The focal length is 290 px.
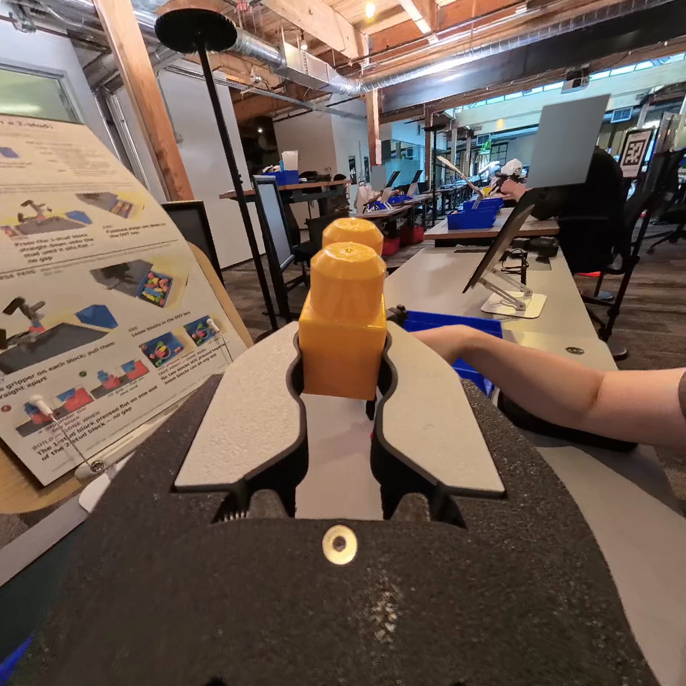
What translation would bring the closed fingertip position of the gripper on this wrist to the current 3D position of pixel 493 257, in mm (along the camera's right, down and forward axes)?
(431, -237, 677)

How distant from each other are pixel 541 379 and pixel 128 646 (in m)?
0.474

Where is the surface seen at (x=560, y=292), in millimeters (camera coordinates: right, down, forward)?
(783, -182, 1038)

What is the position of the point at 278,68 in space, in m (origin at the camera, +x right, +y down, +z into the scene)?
(-0.863, -3.694, 3.872)

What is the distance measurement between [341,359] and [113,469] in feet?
1.601

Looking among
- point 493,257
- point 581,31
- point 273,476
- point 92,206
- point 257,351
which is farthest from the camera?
point 581,31

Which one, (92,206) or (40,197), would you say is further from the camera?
(92,206)

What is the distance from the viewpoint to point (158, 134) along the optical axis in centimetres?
238.3

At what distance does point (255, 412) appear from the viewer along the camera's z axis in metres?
0.079

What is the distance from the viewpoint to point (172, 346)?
1.331 ft

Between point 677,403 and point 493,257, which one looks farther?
point 493,257

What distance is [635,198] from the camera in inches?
61.08

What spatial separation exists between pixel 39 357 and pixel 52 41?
173.85 inches

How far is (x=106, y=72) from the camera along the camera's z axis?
9.758ft

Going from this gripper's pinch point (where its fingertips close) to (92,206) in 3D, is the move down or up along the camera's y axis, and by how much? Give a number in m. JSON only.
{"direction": "up", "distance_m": 0.170}

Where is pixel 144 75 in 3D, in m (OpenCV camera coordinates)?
(-1.546, -2.079, 2.237)

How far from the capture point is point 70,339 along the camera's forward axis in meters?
0.323

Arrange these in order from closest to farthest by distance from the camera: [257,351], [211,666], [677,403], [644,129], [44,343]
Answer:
[211,666], [257,351], [44,343], [677,403], [644,129]

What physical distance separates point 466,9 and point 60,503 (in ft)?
23.285

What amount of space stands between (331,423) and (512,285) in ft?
3.233

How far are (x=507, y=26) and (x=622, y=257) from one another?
458.7cm

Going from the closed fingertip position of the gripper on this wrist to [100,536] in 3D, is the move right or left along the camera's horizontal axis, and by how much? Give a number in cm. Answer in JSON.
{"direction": "left", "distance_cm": 4.4}

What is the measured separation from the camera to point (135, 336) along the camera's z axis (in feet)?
1.221

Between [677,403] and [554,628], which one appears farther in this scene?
[677,403]

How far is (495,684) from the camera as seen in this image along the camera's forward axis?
0.120 ft

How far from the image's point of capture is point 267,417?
0.078 m

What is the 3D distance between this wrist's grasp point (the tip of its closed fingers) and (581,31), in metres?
6.752
